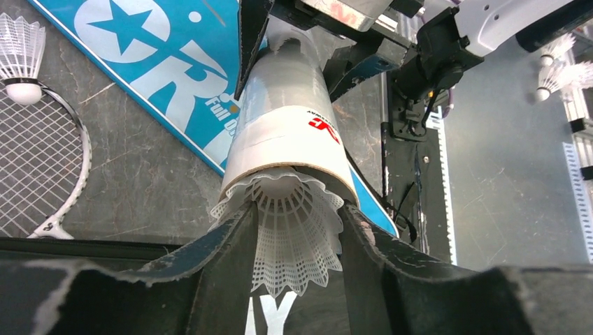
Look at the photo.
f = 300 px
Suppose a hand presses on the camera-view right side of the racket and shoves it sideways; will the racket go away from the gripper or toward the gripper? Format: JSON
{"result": "away from the gripper"}
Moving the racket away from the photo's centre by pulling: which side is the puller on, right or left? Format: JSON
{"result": "left"}
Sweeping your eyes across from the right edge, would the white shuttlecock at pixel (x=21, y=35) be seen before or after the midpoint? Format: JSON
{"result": "after"}
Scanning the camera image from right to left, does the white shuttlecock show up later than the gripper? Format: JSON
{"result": "yes"}
